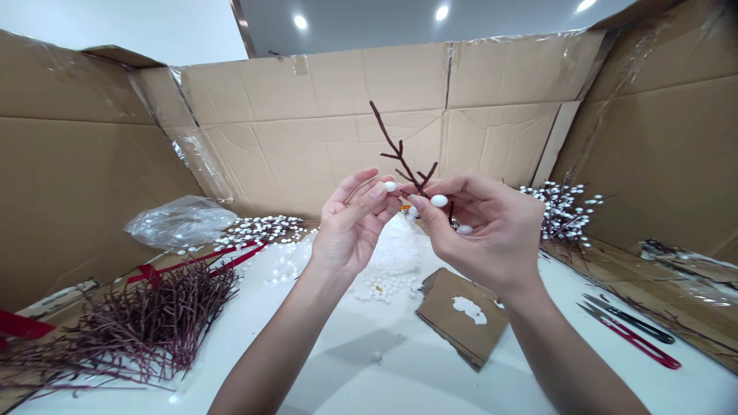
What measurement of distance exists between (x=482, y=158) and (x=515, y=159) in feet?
0.344

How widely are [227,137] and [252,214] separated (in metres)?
0.370

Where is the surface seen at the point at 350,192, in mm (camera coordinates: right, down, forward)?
(-23, -16, 176)

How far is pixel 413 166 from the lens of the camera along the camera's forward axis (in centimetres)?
60.4

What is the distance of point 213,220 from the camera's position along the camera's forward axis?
1.836 feet

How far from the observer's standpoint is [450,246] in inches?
4.40

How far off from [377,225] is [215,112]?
2.197 ft

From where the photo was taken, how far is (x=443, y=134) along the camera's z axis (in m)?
0.545

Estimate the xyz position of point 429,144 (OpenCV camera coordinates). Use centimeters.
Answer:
(16.1, -24.4, 55.9)

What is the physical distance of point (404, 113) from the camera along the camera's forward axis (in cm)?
51.9

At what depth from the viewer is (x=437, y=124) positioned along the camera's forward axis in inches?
20.75

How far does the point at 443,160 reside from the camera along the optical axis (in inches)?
23.18

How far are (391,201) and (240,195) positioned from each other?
720mm

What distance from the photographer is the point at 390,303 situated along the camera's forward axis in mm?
339

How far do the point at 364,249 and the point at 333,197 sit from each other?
7.1 cm

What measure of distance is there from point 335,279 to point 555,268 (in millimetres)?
493

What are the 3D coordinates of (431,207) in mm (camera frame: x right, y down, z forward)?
(39, 2, 130)

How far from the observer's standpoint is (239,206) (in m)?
0.704
